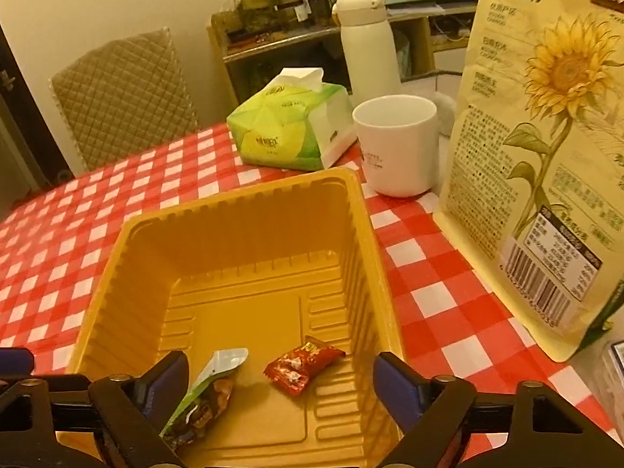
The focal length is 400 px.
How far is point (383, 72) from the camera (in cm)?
46.1
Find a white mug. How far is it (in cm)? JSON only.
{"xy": [397, 145], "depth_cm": 34.0}
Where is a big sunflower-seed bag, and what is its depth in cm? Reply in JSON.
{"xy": [570, 129], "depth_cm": 18.3}
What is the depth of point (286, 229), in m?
0.348
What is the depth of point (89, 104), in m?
1.113
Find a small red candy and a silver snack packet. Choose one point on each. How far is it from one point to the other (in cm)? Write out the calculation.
Small red candy: pixel (301, 366), depth ≈ 25.3 cm
Silver snack packet: pixel (208, 385), depth ≈ 24.8 cm
Gap in the image plane ≈ 6.2 cm
Depth gap = 25.3 - 24.8 = 0.5 cm
Total distance = √(gap in the image plane² + depth gap²) = √(6.2² + 0.5²) = 6.2 cm
